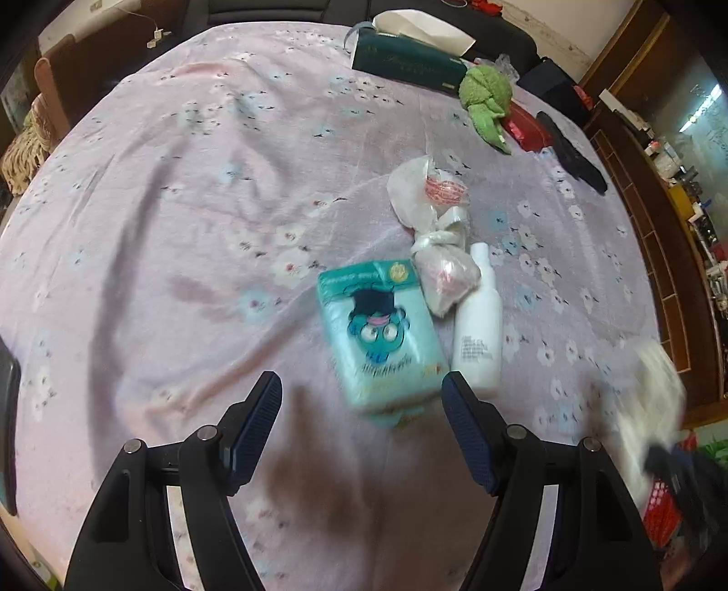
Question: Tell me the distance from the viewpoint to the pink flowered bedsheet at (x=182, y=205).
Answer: 15.7 centimetres.

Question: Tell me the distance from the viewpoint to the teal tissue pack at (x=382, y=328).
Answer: 13.7 centimetres.

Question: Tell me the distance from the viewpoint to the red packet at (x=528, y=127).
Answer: 27.6 centimetres.

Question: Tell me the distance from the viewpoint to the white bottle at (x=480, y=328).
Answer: 14.2 centimetres.

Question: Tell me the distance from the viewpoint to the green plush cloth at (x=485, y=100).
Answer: 24.8 centimetres.

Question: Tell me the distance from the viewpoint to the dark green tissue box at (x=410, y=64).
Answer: 24.6 centimetres.

